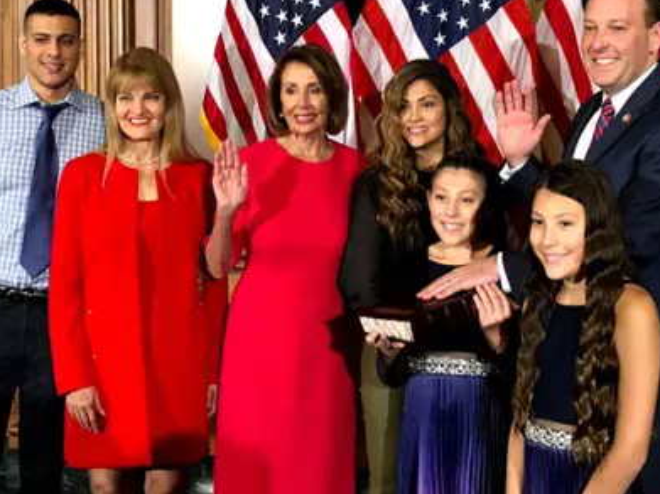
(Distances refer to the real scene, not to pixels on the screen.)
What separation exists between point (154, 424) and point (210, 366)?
23 cm

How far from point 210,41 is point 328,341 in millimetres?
2282

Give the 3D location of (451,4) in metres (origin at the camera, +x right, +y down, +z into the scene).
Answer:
(0.47, -0.93, 4.35)

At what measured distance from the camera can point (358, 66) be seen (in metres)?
4.45

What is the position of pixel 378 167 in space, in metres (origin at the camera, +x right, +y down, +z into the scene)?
(0.14, -0.22, 3.17)

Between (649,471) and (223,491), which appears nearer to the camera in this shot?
(649,471)

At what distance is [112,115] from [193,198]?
325mm

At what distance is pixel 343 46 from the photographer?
446 centimetres

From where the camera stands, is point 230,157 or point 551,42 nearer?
point 230,157

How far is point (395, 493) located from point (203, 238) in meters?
0.91

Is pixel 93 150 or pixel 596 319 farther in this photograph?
pixel 93 150

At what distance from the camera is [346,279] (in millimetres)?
3118

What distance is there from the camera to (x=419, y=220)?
10.1ft

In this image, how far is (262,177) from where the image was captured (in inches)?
129

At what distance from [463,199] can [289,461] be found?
91 centimetres

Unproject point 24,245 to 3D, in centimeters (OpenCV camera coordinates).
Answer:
(-93, -1, 351)

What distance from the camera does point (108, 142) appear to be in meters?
3.26

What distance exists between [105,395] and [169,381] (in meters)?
0.18

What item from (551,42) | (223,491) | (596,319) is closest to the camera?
(596,319)

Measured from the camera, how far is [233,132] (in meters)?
4.51

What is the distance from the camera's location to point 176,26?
513cm

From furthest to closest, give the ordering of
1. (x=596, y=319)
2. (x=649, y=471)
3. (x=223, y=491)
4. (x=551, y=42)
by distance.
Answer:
(x=551, y=42) → (x=223, y=491) → (x=649, y=471) → (x=596, y=319)

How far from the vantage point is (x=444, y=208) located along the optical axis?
2900mm
